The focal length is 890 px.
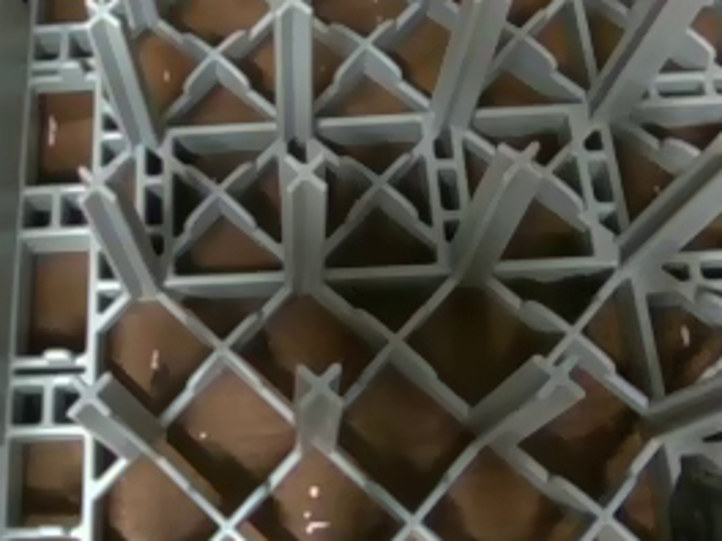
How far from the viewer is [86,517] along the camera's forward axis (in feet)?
0.866

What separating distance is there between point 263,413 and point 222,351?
0.026m

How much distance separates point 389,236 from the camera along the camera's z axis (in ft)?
1.005

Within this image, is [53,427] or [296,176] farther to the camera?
[53,427]

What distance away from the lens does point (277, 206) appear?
1.002 ft

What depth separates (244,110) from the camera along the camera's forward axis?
1.041 ft

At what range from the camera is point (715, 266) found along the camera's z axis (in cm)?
30.6

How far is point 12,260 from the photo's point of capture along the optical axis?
0.283 metres

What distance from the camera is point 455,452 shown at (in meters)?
0.289

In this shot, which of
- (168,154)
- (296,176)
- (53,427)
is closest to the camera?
(296,176)

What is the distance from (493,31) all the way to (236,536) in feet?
0.544

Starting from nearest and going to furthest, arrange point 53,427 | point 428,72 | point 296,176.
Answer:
1. point 296,176
2. point 53,427
3. point 428,72

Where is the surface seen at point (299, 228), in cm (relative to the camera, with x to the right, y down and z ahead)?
(-1.7, -1.2, 24.3)

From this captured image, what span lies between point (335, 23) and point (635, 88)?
10.9 cm

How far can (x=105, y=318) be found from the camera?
284 mm

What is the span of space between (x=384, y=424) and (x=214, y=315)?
0.065 metres

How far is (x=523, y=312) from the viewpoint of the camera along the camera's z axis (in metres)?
0.297

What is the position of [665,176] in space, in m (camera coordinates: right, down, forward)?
(0.101, -0.033, 0.322)

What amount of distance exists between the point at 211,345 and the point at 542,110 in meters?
0.140

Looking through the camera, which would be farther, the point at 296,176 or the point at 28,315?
the point at 28,315

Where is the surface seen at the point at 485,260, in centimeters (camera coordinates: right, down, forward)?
(3.7, -0.3, 28.5)

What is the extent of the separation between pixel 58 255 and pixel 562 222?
0.172m
